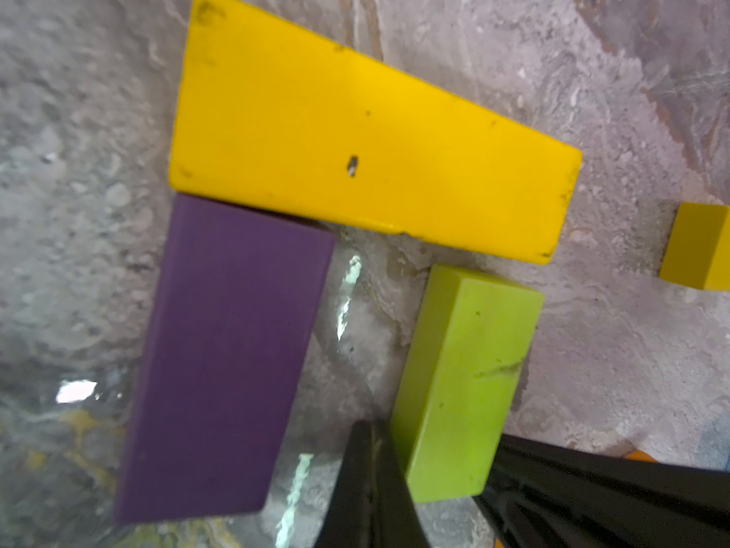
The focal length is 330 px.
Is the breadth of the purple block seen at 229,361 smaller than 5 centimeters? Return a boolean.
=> true
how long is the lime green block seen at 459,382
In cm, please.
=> 6.1 centimeters or so.
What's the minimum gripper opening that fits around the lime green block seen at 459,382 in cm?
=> Approximately 3.2 centimeters.
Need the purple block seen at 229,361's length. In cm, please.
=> It's about 5.9 centimeters long.
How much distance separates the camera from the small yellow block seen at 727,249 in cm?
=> Its depth is about 12.2 centimeters.
